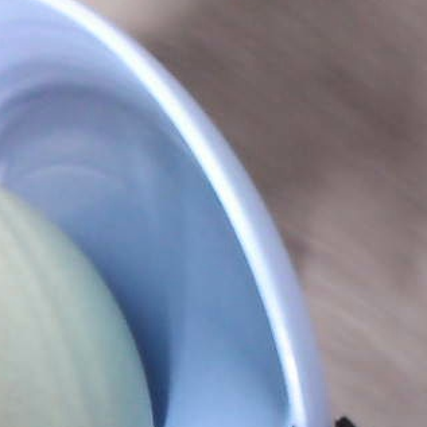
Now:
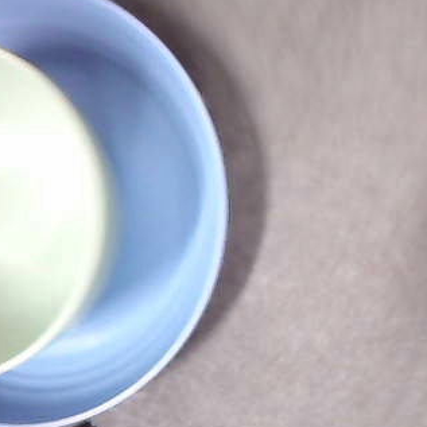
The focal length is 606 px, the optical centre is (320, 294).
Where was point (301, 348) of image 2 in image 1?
out of view
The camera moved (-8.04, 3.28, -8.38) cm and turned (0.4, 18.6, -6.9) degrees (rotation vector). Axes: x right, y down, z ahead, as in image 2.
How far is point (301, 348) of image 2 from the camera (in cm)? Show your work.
Same point in image 1: out of view, so can't triangulate
Estimated depth ≈ 28.3 cm
